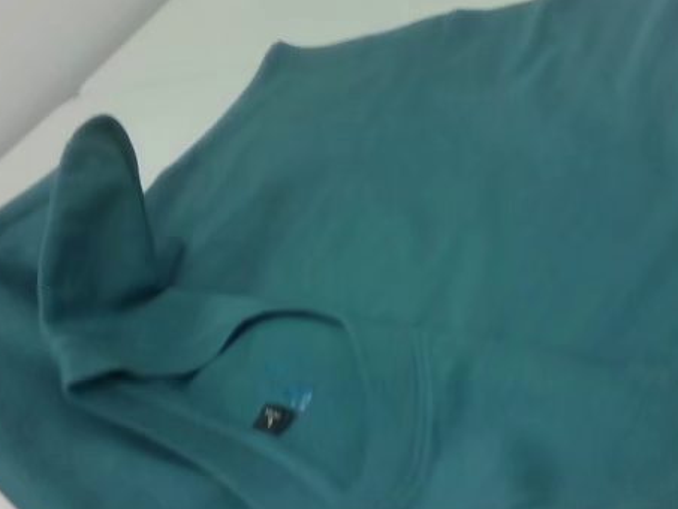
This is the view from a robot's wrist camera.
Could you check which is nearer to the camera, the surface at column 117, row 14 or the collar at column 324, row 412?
collar at column 324, row 412
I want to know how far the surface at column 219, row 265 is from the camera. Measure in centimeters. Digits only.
51.0
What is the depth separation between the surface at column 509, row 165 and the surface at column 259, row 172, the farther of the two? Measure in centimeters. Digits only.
12.7
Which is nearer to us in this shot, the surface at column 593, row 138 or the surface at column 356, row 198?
surface at column 593, row 138
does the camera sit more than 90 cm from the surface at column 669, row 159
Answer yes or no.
No.
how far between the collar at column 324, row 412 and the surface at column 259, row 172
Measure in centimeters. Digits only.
23.4
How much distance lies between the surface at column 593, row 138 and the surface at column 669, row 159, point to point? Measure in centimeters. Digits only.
4.7
